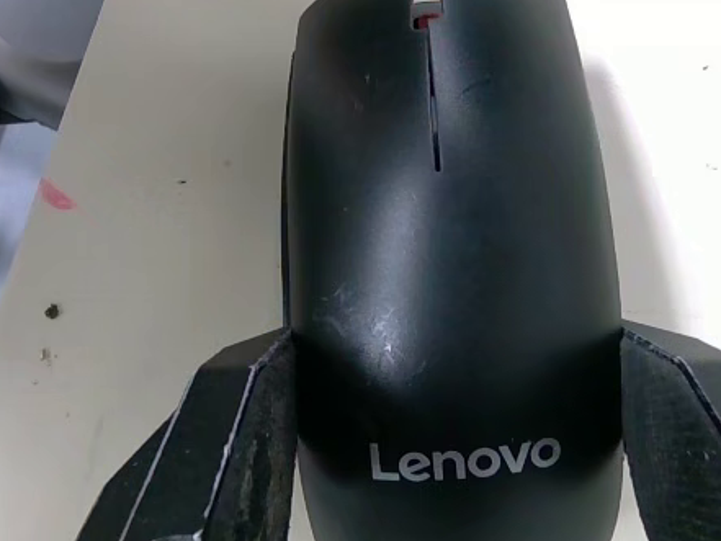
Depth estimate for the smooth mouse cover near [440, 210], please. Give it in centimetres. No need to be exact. Around 9 cm.
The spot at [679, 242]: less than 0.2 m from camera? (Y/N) Y
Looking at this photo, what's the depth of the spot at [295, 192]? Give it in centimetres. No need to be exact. Close to 11 cm.
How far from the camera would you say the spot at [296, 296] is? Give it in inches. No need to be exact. Looks like 4 in.
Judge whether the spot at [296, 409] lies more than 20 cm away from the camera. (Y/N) N
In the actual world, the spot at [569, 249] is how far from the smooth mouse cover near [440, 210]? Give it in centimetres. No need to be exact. Estimated: 2 cm.
